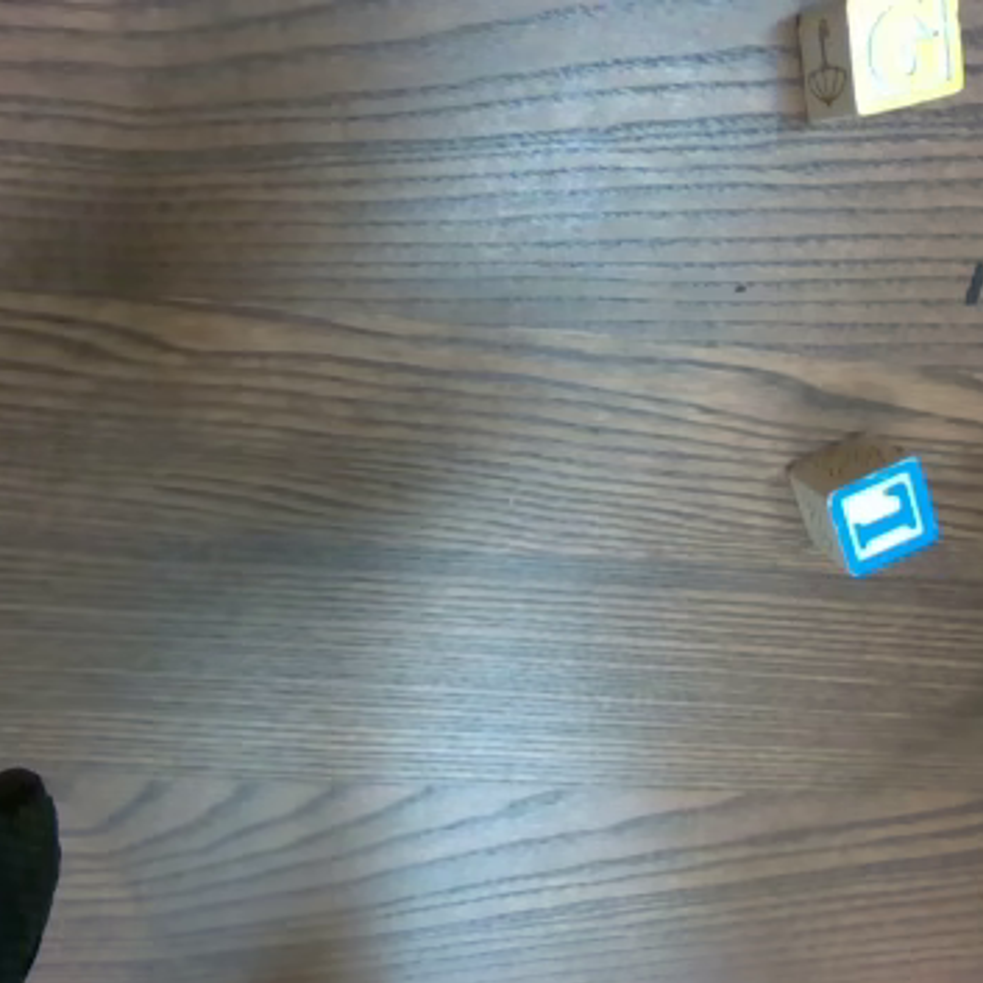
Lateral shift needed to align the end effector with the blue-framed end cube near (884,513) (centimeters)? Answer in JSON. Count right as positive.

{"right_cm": 11}

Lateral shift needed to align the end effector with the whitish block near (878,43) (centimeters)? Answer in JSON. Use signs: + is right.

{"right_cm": 9}

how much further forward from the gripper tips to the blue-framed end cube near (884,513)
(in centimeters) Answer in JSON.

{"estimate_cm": 18}

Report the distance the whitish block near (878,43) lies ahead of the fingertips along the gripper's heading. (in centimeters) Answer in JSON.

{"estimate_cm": 19}

